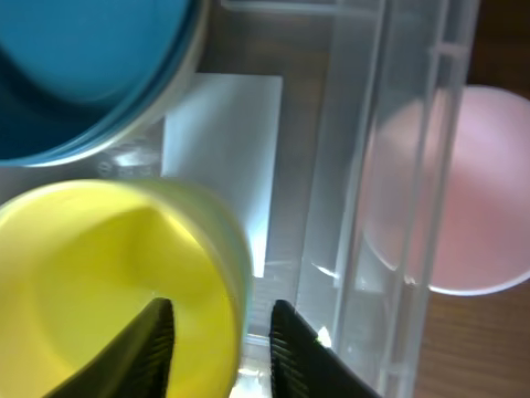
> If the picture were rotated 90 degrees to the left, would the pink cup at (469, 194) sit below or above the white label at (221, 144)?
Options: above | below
above
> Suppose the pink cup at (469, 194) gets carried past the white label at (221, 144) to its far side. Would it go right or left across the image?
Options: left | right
left
